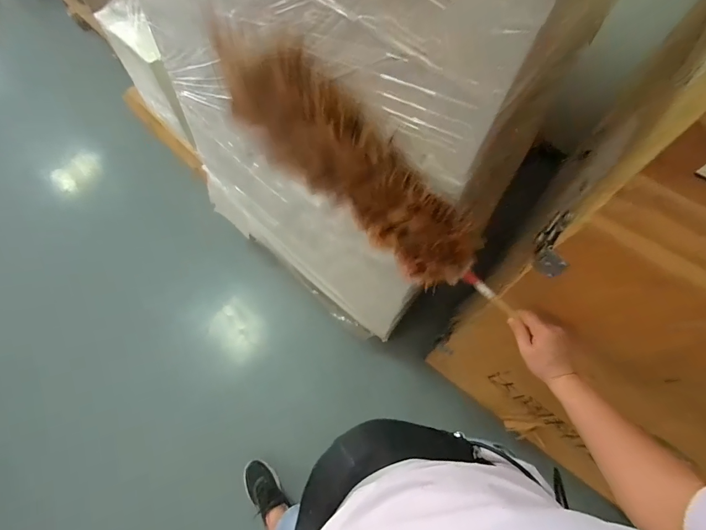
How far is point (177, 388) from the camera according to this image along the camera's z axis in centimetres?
175.0

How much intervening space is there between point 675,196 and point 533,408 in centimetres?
69.3

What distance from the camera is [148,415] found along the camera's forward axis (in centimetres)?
160.5

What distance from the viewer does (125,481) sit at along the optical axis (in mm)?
1417

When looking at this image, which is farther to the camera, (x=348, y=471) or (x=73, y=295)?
(x=73, y=295)

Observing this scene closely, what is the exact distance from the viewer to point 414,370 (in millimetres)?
1240

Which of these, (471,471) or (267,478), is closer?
(471,471)

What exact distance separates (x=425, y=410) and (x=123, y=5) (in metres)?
1.734

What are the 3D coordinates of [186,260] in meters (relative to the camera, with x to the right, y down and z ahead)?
(-0.912, -0.026, 1.996)

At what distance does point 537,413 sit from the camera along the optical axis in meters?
0.880

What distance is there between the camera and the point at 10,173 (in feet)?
4.499

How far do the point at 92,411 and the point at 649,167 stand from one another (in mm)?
1797

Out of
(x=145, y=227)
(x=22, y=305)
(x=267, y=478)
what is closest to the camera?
(x=267, y=478)

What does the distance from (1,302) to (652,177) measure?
1696mm

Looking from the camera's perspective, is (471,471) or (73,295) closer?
(471,471)

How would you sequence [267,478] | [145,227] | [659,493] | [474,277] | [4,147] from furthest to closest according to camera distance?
[145,227]
[4,147]
[267,478]
[474,277]
[659,493]

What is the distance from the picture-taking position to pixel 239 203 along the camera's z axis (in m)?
1.203

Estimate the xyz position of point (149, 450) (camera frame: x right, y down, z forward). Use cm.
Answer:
(-85.9, 78.3, 154.2)

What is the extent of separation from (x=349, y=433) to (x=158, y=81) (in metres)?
1.287

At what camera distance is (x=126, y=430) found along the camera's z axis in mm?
1502

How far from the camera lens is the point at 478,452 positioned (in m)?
0.431

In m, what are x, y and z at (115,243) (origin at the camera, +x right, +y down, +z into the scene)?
(-1.095, -0.099, 1.686)

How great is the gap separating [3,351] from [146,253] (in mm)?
720
